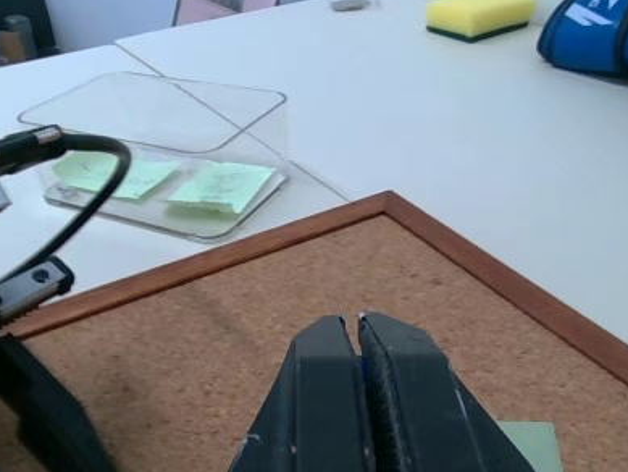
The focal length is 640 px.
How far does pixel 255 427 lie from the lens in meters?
0.071

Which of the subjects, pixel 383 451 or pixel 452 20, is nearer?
pixel 383 451

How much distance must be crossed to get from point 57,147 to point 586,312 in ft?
0.814

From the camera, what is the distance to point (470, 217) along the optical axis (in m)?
0.389

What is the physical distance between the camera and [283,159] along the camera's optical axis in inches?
16.85

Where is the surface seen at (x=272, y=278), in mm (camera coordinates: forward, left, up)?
(312, 21, -21)

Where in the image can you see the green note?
(543,456)

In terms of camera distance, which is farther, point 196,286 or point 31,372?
point 196,286

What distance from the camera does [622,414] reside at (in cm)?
23.4

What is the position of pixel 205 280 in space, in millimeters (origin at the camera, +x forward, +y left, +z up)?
(313, 54, -22)

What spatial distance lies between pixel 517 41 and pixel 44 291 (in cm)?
61.8

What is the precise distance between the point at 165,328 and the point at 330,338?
21.3 centimetres

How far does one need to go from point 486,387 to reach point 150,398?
0.133m

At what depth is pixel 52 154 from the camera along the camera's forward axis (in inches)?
8.12

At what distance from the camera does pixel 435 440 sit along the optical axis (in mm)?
64

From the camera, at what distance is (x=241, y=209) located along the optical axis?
15.24 inches

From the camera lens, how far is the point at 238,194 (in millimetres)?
399

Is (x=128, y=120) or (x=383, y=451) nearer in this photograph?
(x=383, y=451)
